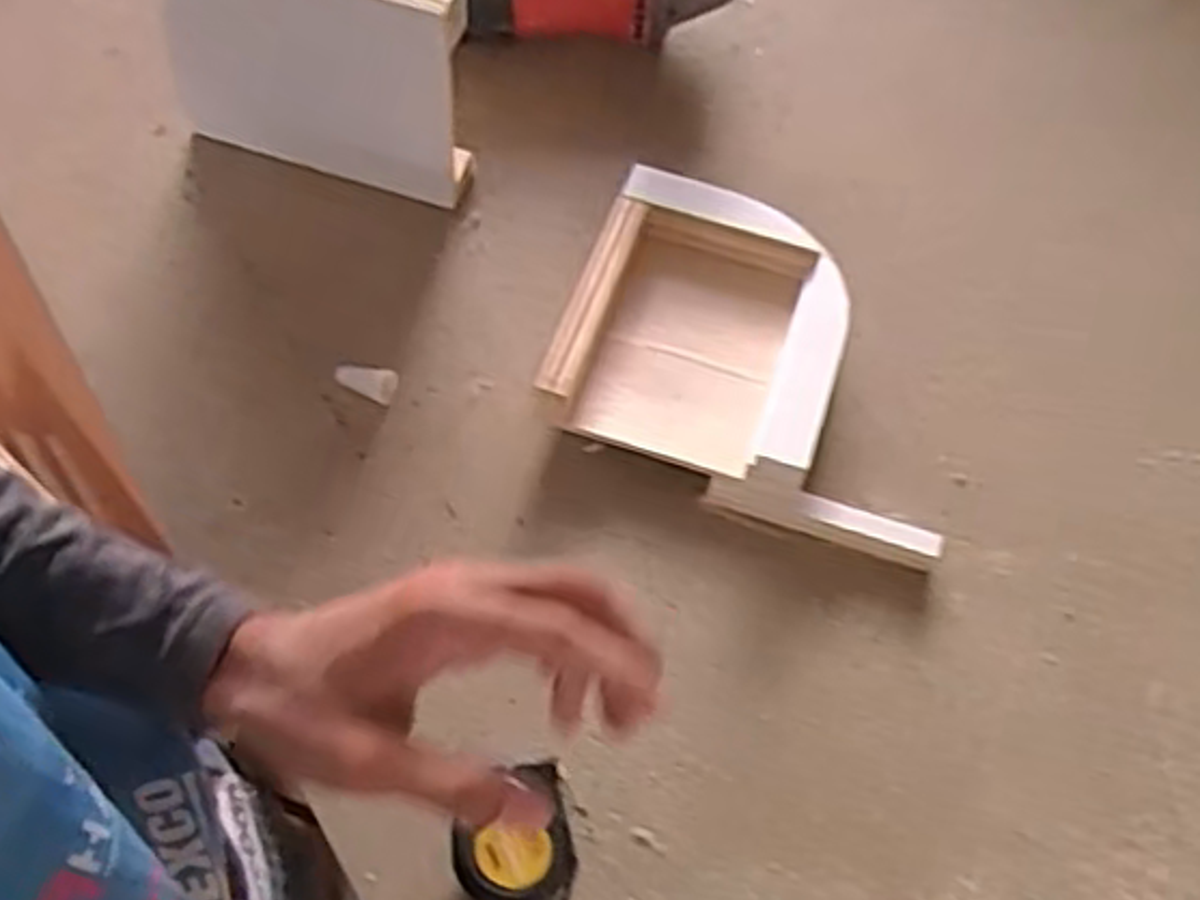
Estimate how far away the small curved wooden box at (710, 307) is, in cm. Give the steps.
Edges: (574, 288), (838, 375)
True span: about 15.9 cm
Apparent span = sqrt((838 - 574)^2 + (375 - 288)^2) = 278 px
Focal length: about 1250 px
Depth = focal length * true span / apparent span = 1250 * 15.9 / 278 = 71.5 cm
